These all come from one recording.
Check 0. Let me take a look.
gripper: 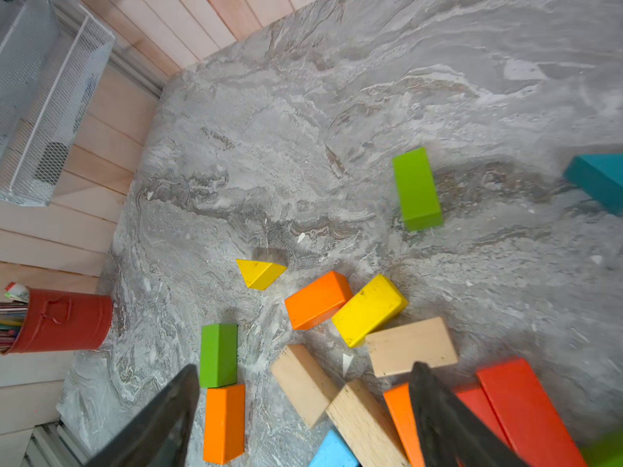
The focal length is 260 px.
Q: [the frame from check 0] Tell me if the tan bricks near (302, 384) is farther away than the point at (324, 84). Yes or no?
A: no
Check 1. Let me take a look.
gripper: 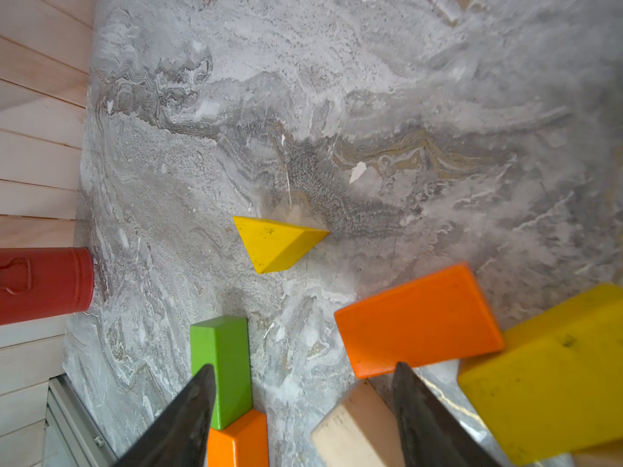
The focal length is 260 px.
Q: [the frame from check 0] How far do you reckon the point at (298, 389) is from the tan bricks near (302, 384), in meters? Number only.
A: 0.006
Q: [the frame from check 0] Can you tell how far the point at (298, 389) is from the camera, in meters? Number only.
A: 0.233
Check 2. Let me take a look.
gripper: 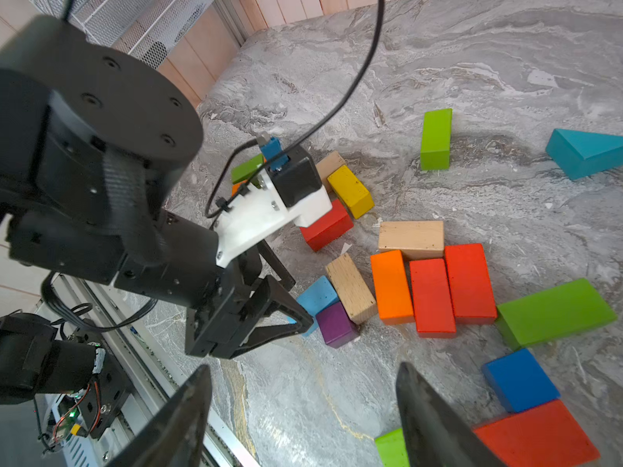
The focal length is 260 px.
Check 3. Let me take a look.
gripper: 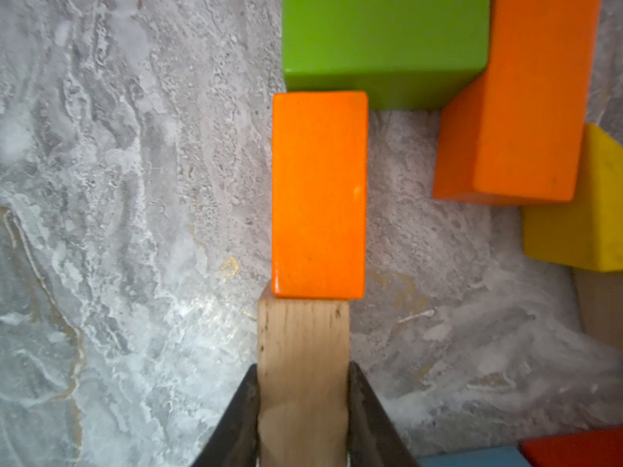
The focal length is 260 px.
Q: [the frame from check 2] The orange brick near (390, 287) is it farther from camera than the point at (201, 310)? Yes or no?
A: yes
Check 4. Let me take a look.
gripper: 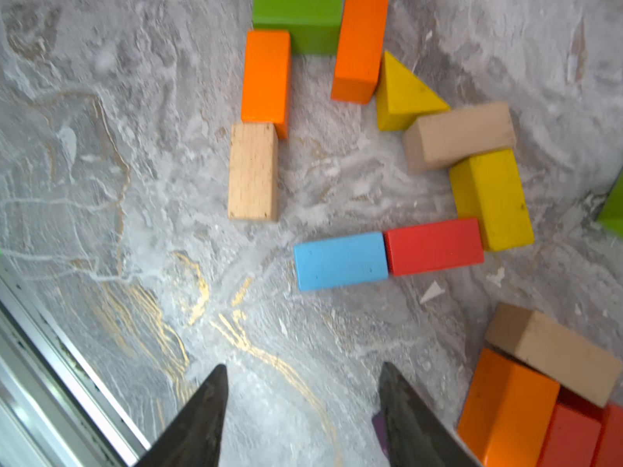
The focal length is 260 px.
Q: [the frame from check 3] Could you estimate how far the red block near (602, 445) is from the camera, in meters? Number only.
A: 0.104
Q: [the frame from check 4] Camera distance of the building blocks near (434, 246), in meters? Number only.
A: 0.167
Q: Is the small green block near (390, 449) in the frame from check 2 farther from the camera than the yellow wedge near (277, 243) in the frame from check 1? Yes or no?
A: yes
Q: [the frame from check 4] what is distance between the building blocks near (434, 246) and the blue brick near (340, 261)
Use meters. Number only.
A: 0.060
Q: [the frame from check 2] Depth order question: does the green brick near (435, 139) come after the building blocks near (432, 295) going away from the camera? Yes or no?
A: yes
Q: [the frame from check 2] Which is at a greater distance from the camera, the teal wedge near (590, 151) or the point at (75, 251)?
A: teal wedge near (590, 151)
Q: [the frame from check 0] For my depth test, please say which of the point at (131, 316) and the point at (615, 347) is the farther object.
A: point at (131, 316)
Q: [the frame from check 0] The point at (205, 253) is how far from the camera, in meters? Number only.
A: 0.387
